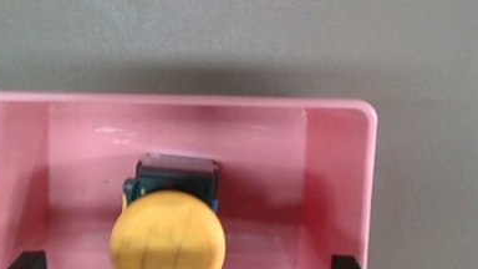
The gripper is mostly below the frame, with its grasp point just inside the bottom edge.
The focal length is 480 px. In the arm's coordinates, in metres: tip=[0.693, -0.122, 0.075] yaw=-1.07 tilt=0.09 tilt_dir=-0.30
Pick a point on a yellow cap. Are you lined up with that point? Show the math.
Yellow cap: pixel (167, 235)
Spot straight below the gripper: (193, 267)
Offset right in the image ≈ -0.009 m
Offset up in the image ≈ 0.013 m
Image right, in the arm's axes = (cos(yaw), sin(yaw)) = (cos(-1.07), sin(-1.07)) = (0.480, -0.877)
Image up, in the arm's axes = (-sin(yaw), cos(yaw)) = (0.877, 0.480)
Move = offset right · image right + offset up · image up = -0.009 · (0.480, -0.877) + 0.013 · (0.877, 0.480) = (0.007, 0.014) m
Target = tip + move = (0.693, -0.122) + (0.007, 0.014) = (0.700, -0.108) m
Length of the move = √(0.007² + 0.014²) = 0.016 m
Lined up (within 0.02 m)? 0.016 < 0.02, so yes
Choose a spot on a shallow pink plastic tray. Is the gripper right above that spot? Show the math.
Shallow pink plastic tray: pixel (49, 157)
Spot straight below the gripper: (193, 267)
Offset right in the image ≈ -0.068 m
Offset up in the image ≈ 0.025 m
Image right, in the arm's axes = (cos(yaw), sin(yaw)) = (cos(-1.07), sin(-1.07)) = (0.480, -0.877)
Image up, in the arm's axes = (-sin(yaw), cos(yaw)) = (0.877, 0.480)
Move = offset right · image right + offset up · image up = -0.068 · (0.480, -0.877) + 0.025 · (0.877, 0.480) = (-0.011, 0.072) m
Target = tip + move = (0.693, -0.122) + (-0.011, 0.072) = (0.682, -0.050) m
Length of the move = √((-0.011)² + 0.072²) = 0.073 m
Lined up (within 0.02 m)? 0.073 ≥ 0.02, so no
